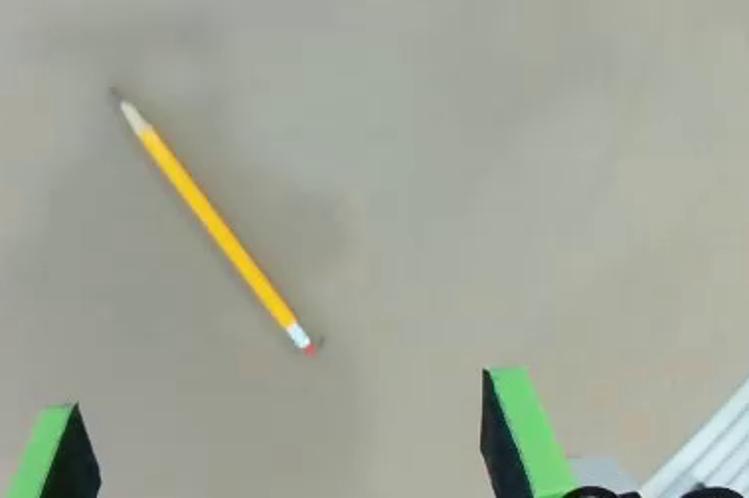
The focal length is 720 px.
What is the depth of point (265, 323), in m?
0.355
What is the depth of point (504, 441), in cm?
12.0
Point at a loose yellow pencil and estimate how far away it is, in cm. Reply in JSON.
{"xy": [216, 226], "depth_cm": 33.9}
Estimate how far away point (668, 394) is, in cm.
38.4
